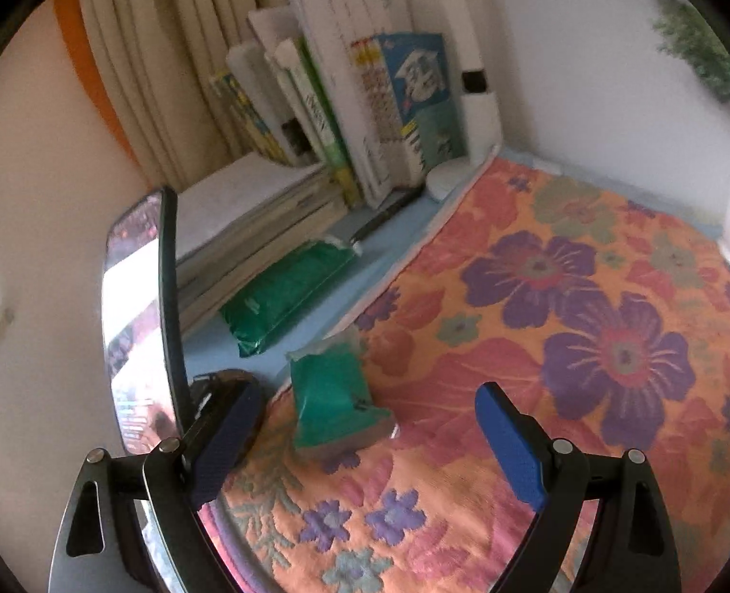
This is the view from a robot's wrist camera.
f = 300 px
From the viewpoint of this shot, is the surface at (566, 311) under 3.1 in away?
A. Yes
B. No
B. No
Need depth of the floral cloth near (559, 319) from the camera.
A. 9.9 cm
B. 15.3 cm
B. 15.3 cm
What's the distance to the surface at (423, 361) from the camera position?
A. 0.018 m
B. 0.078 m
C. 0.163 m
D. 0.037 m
C. 0.163 m
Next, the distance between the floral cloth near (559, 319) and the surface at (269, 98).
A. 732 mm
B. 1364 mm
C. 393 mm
C. 393 mm
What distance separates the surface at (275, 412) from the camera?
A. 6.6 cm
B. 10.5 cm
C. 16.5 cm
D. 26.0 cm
C. 16.5 cm
